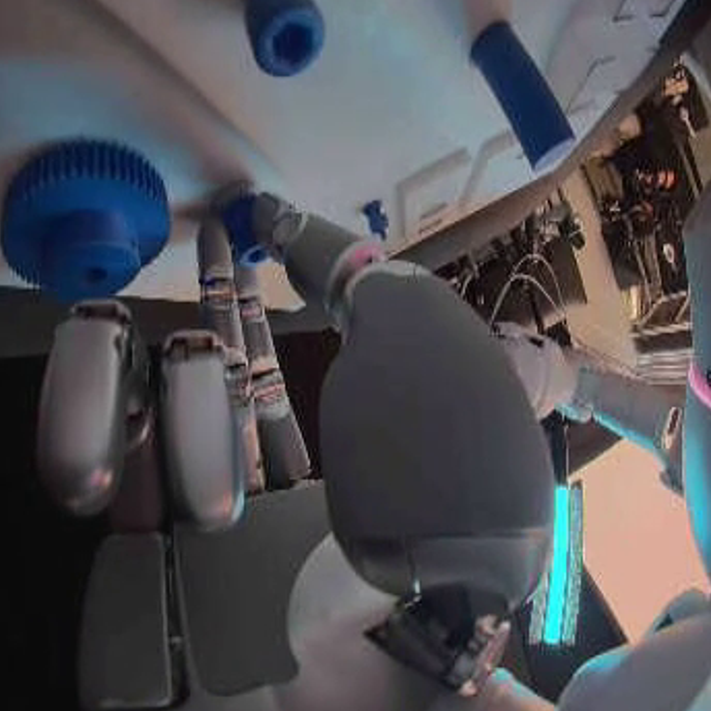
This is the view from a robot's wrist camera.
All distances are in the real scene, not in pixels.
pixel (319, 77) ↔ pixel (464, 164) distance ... 13 cm.
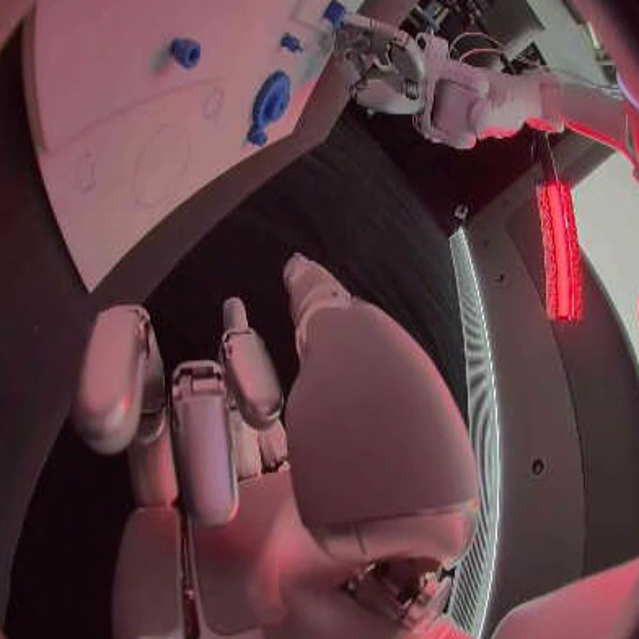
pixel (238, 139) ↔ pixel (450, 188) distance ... 302 cm.
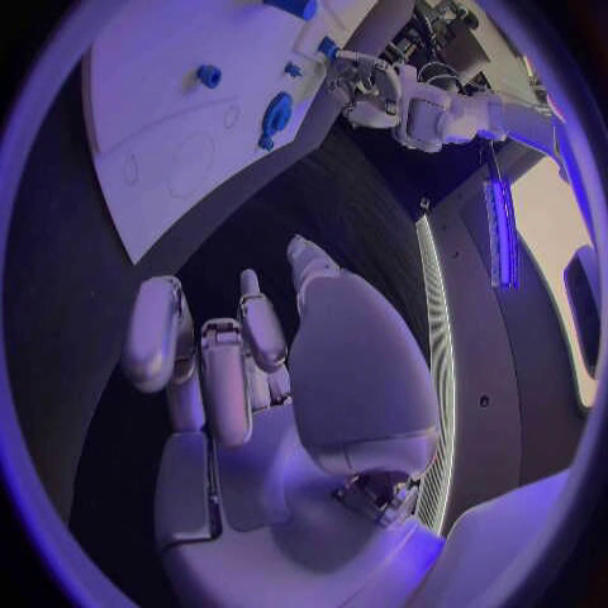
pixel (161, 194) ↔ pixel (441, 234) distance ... 295 cm.
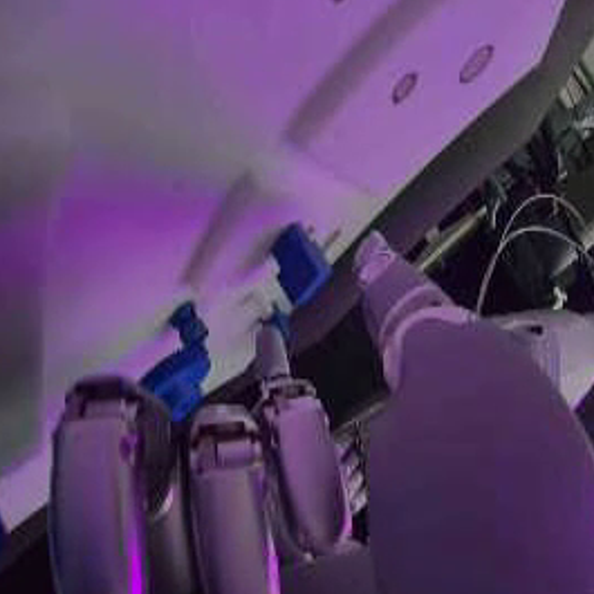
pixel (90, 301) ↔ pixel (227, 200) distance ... 5 cm.
